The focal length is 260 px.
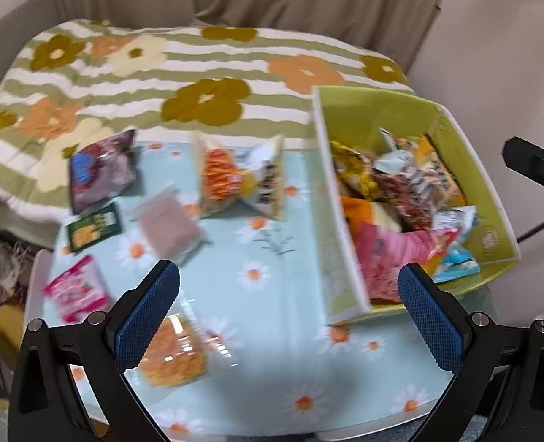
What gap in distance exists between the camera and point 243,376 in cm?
26.8

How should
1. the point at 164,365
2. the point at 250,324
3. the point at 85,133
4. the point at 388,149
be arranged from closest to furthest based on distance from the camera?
1. the point at 164,365
2. the point at 250,324
3. the point at 388,149
4. the point at 85,133

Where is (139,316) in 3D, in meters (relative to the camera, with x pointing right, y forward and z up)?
(-0.046, 0.077, -0.034)

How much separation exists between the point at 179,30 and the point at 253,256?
3.774ft

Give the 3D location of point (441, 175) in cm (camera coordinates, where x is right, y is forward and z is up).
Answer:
(21.0, 27.0, 5.1)

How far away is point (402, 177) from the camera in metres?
0.294

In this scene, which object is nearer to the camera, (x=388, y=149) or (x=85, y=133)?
(x=388, y=149)

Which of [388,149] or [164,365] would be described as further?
[388,149]

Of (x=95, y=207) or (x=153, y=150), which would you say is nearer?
(x=95, y=207)

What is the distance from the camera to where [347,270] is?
0.221 m

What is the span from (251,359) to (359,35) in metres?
1.543

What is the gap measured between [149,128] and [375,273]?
66.8cm

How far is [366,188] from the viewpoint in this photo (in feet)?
1.122

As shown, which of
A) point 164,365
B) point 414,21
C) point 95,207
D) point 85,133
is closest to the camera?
point 164,365

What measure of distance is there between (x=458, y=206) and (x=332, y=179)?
222 mm

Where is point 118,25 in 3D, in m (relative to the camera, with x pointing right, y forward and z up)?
(-0.980, 1.041, 1.136)

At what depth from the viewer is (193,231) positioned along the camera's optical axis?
320mm

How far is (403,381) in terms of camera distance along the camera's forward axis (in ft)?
0.889

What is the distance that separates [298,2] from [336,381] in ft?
4.812

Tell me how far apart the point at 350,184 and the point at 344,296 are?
0.203 m

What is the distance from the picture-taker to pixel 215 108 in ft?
2.372

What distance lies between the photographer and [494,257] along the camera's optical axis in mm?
266

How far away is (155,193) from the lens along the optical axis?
1.209 ft
